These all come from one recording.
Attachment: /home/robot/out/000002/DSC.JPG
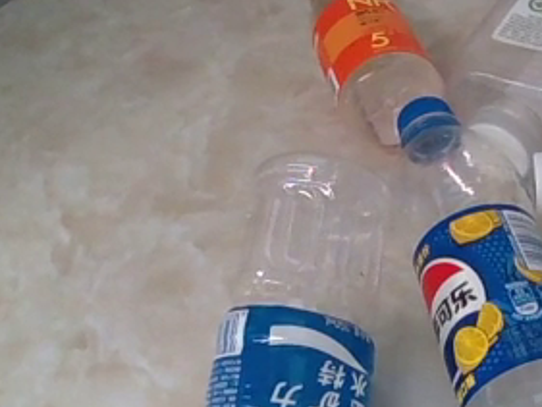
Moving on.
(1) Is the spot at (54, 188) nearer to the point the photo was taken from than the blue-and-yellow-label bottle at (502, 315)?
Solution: No.
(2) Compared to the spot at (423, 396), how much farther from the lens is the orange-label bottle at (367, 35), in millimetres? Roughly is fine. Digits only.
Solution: 82
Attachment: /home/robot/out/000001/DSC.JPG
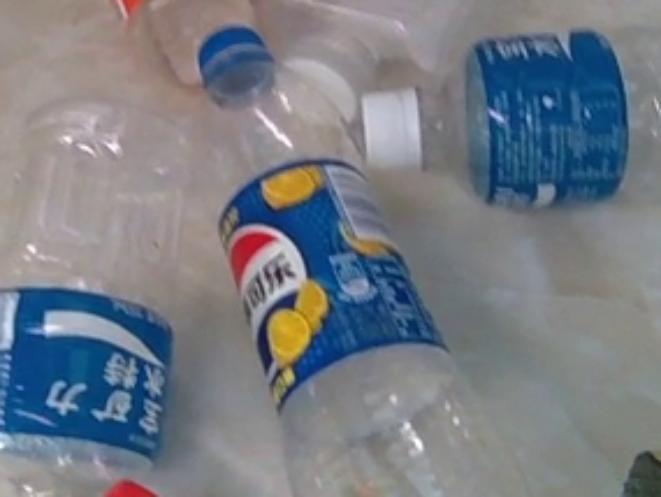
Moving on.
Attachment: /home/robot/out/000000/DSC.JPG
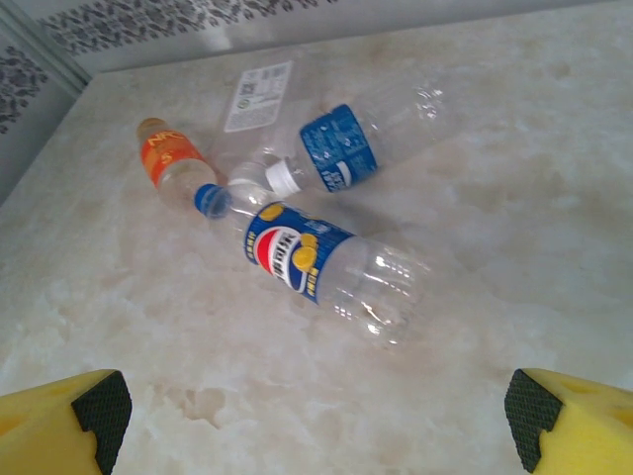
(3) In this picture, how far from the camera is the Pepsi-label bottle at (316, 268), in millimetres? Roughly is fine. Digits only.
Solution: 257
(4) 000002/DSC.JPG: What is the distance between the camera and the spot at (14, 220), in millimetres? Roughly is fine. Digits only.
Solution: 482
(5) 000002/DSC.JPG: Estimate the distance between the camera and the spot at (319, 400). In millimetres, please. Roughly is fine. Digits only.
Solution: 283
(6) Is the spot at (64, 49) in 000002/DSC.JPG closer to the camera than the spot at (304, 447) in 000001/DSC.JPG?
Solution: No.
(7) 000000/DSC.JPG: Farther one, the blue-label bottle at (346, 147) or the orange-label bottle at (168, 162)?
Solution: orange-label bottle
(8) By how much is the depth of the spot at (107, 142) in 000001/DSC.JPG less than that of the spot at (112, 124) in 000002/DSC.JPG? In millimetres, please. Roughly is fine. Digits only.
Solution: 216
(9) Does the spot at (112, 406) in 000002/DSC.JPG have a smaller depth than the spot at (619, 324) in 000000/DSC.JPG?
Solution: No.
